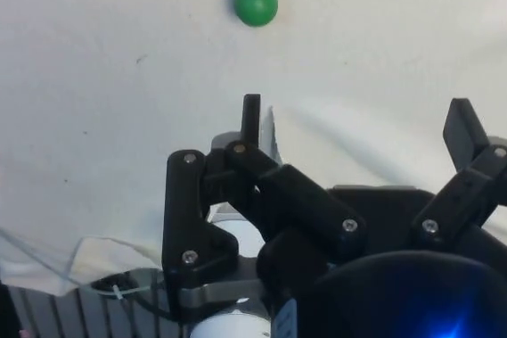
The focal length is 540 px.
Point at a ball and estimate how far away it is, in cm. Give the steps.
Position in the image: (256, 3)
Edges: (233, 3), (277, 3)
Span in the image = 277 − 233 = 44 px
Physical span ≈ 4.2 cm
Depth = focal length × physical span / span in the image = 540 × 4.2 / 44 = 51.5 cm
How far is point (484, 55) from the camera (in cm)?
61.2
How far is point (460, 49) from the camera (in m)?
0.605
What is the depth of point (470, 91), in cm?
64.2
